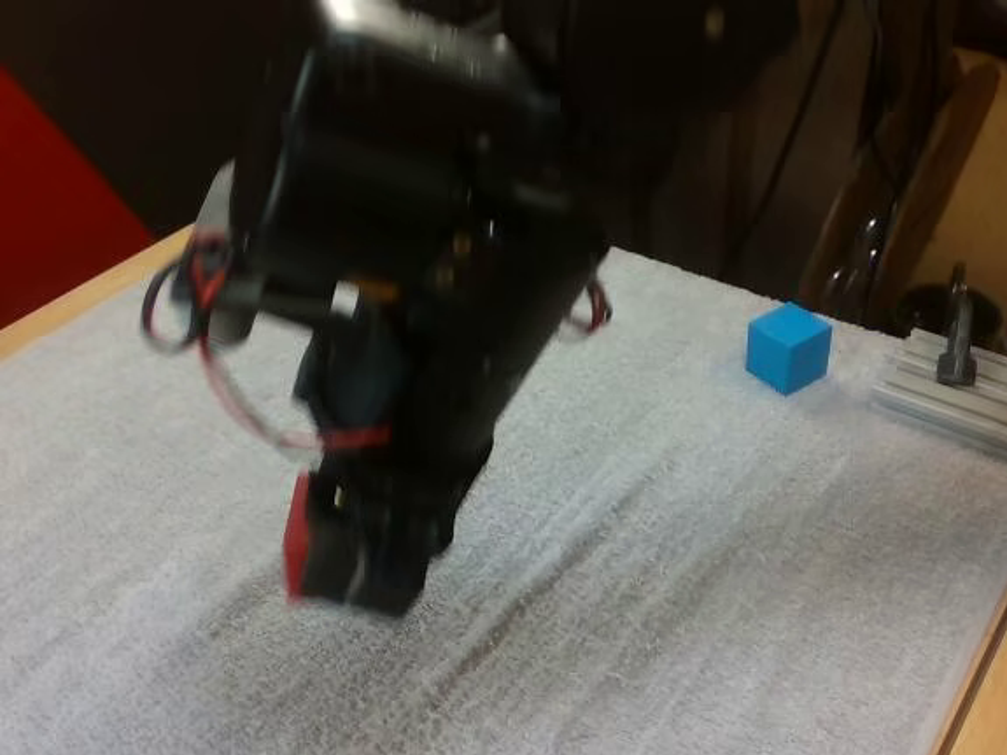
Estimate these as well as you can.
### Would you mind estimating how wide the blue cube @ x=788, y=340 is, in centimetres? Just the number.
6.4

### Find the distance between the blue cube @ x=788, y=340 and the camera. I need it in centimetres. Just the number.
69.0

